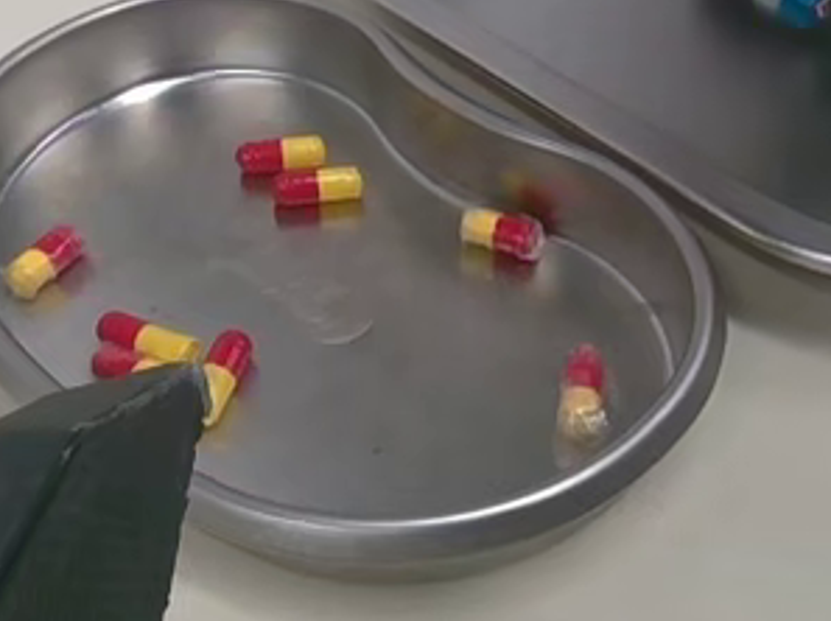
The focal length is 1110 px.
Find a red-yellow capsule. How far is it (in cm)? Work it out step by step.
Position in the image: (57, 247)
Endpoints: (9, 289), (77, 235)
Span in pixels = √((77 − 9)² + (289 − 235)²) = 87 px
Physical span ≈ 1.8 cm
Distance = focal length × physical span ÷ span in pixels = 1110 × 1.8 ÷ 87 = 23.0 cm
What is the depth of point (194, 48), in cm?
27.7
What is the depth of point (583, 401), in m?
0.202
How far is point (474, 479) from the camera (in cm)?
19.7
